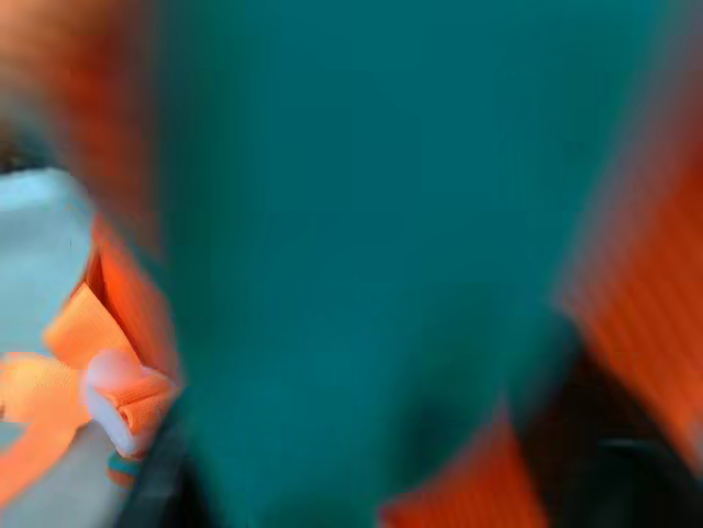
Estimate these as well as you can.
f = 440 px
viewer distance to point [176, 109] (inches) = 2.4
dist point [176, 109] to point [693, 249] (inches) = 2.9
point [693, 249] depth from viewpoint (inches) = 2.3
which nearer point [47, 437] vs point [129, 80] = point [129, 80]
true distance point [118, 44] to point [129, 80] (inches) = 0.2
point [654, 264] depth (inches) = 2.4
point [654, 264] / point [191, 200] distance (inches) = 2.7
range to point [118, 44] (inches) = 2.4
